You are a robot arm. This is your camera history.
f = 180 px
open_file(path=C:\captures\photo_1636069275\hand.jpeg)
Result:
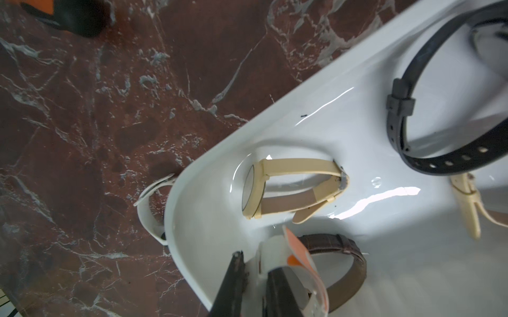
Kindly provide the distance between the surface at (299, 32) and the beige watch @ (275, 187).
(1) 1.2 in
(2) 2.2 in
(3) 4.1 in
(3)
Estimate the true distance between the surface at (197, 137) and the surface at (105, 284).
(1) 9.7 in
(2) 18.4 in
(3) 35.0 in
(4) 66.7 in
(1)
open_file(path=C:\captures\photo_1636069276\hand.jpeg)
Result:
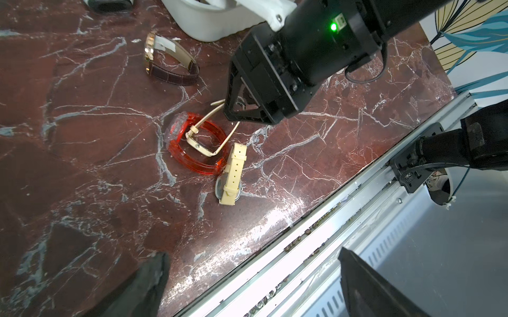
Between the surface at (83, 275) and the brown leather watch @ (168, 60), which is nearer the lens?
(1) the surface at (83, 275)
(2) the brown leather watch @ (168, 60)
(1)
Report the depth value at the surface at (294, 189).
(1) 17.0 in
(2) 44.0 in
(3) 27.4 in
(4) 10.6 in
(4)
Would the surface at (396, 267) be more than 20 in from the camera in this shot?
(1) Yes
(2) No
(2)
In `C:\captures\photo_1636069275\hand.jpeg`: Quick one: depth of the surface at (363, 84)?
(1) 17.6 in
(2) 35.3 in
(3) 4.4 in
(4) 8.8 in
(3)
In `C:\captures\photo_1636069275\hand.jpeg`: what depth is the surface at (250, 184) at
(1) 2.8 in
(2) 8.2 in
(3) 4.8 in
(3)
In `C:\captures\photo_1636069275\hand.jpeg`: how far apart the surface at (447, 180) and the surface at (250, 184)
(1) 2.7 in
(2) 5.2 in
(2)
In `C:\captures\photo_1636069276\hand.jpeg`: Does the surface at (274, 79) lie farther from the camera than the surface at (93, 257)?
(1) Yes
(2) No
(2)
